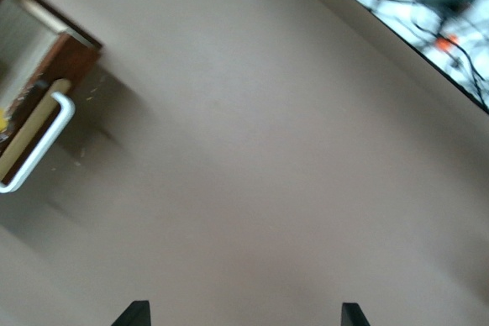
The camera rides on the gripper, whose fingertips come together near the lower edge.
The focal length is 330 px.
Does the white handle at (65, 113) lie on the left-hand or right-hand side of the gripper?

Left

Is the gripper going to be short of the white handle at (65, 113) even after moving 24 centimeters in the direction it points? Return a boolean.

True

